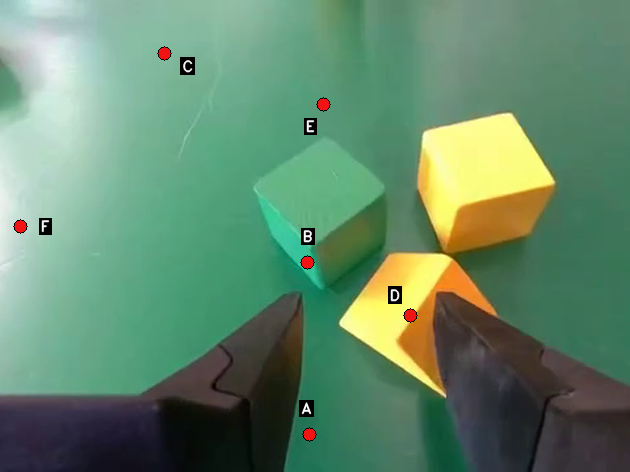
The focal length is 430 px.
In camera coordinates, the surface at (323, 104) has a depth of 0.19m.
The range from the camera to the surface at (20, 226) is 0.18m.
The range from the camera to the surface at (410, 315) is 0.11m.
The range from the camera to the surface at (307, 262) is 0.13m.
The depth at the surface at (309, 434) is 0.12m.
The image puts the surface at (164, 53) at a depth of 0.22m.
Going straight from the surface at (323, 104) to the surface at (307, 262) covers 0.09m.
